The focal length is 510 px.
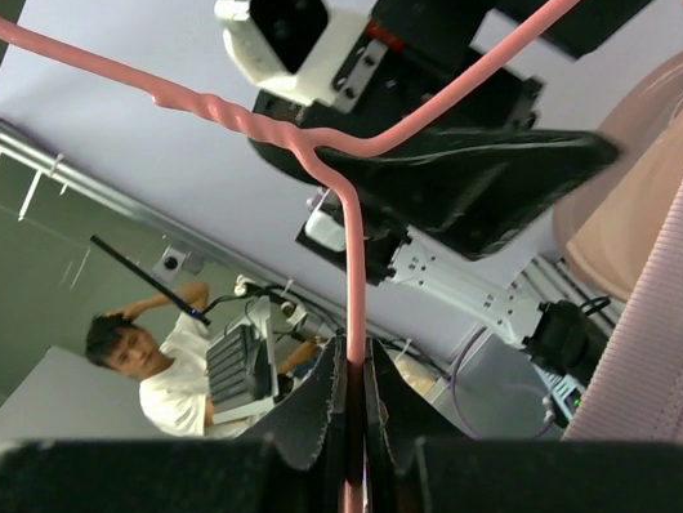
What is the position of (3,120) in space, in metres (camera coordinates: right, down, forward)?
(-0.527, -0.212, 0.807)

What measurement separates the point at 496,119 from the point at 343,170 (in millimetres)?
97

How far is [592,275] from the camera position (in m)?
0.679

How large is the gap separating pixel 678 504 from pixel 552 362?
65.3cm

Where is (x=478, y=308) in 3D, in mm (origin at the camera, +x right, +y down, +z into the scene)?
(175, 67, 635)

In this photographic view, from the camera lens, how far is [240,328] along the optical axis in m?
0.960

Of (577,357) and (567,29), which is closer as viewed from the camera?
(567,29)

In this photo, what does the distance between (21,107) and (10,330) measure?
8.052ft

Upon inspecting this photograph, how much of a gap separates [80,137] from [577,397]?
0.853 metres

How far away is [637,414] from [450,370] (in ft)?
3.012

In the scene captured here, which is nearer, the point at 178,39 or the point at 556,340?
the point at 556,340

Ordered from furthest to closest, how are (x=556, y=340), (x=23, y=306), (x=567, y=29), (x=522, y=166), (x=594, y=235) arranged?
(x=23, y=306)
(x=594, y=235)
(x=556, y=340)
(x=567, y=29)
(x=522, y=166)

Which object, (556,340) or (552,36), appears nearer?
(552,36)

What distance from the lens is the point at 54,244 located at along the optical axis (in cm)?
260.4

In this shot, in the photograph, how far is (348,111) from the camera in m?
0.244

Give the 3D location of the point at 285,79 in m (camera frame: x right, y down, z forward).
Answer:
(-0.027, -0.088, 0.252)

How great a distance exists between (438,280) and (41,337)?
110.85 inches

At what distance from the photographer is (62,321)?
2.767m

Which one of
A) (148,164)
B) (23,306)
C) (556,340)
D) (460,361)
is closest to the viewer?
(556,340)

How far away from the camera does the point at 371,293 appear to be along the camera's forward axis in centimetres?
95.6

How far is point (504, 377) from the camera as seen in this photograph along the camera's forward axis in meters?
0.858

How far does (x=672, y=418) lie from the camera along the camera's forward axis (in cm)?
11.8

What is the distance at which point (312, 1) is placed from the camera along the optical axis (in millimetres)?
246
